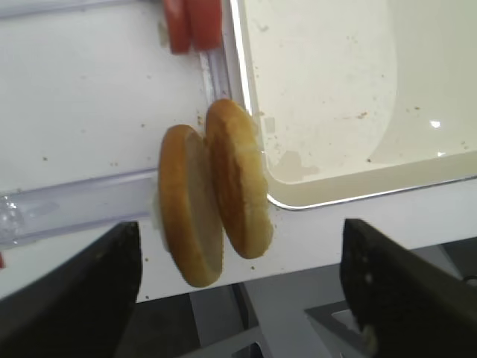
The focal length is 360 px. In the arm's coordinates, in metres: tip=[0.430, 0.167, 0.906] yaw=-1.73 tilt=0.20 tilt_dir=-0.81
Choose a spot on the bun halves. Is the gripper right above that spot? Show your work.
Bun halves: pixel (209, 189)
Going straight down, the gripper lands at: (225, 192)
Error right in the picture ≈ -0.006 m
Error up in the picture ≈ -0.004 m
Picture right, in the arm's axes = (cos(yaw), sin(yaw)) = (cos(-1.73), sin(-1.73)) = (-0.159, -0.987)
Picture up, in the arm's axes = (-sin(yaw), cos(yaw)) = (0.987, -0.159)
Move = error right × picture right + error up × picture up = -0.006 × (-0.159, -0.987) + (-0.004) × (0.987, -0.159) = (-0.003, 0.007) m
Target = tip + move = (0.430, 0.167) + (-0.003, 0.007) = (0.427, 0.174) m
Length of the move = √((-0.003)² + 0.007²) = 0.008 m
Lined up (within 0.02 m)? 0.008 < 0.02, so yes
